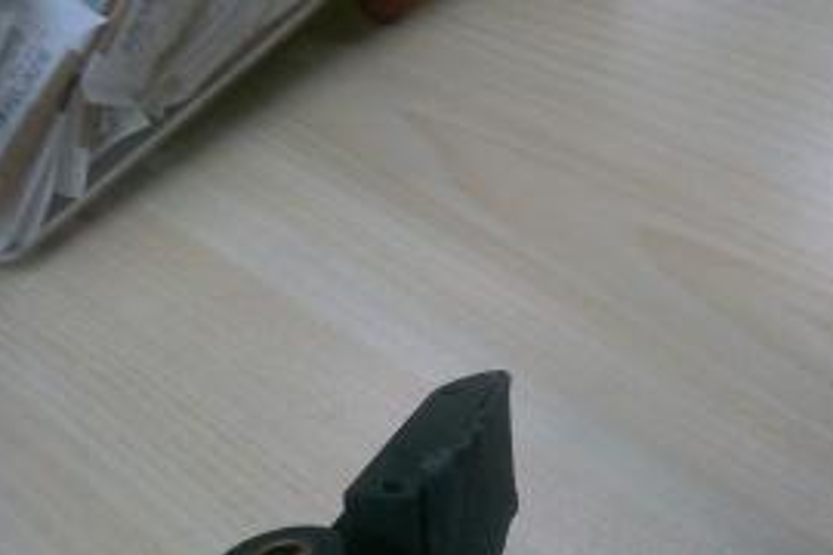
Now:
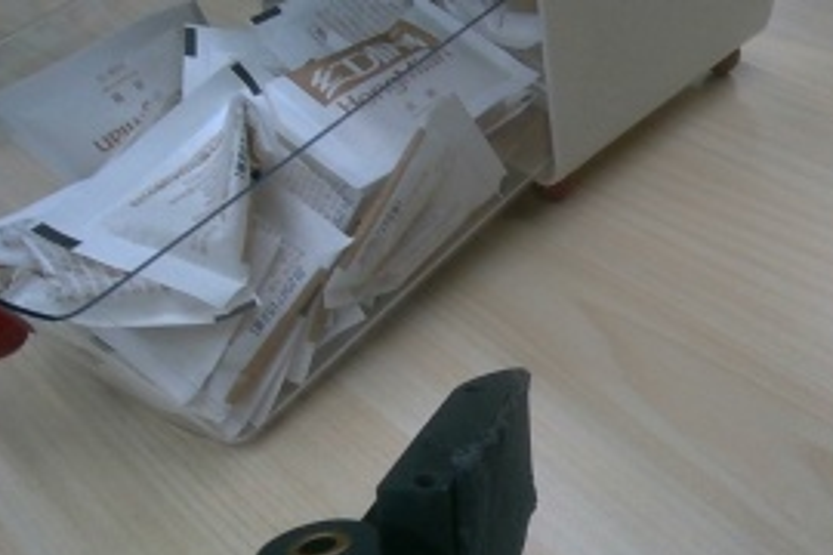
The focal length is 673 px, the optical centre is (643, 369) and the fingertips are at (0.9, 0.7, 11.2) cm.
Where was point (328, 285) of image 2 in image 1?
[87, 74]
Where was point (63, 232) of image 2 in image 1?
out of view
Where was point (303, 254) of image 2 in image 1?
[46, 34]
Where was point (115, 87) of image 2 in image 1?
out of view
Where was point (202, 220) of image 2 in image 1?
out of view
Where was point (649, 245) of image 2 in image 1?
[484, 59]
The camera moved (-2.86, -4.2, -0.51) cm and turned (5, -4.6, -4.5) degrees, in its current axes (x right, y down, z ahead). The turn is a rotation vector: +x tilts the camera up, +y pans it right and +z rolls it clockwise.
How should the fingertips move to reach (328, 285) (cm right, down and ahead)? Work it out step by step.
Match in image 1: (87, 74)
Lens distortion: small
Corrected for the turn = (87, 74) rotated by (-5, 4.6, 4.5) degrees = (209, 120)
Parallax in y = 120 - 285 = -165 px
Pixels from centre = 120 - 369 = -249 px
Depth = (focal length × move down - pixels from centre × move ahead) / parallax = (673 × (-4.2) - (-249) × (-0.51)) / (-165) = (-2826.6 - 126.99) / (-165) = -2953.59 / (-165) = 17.9 cm
Right of the camera = (x - centre x) × depth / focal length = (328 - 643) × 17.9 / 673 = -8.4 cm
Down from the camera = (y - centre y) × depth / focal length = (285 - 369) × 17.9 / 673 = -2.2 cm
From the fingertips = (right, down, depth) - fingertips = (-8.4, -2.2, 17.9) - (0.9, 0.7, 11.2) = (-9.3, -2.9, 6.7) cm
Would closing now pinch that exact spot? no
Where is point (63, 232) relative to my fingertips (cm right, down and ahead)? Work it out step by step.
Match in image 1: out of view, so can't triangulate
Depth ≈ 16.0 cm
Right of the camera ≈ -14.0 cm
Down from the camera ≈ -3.3 cm
From the fingertips = (right, down, depth) - fingertips = (-14.0, -3.3, 16.0) - (0.9, 0.7, 11.2) = (-14.9, -4.0, 4.8) cm
Would closing now pinch that exact spot? no
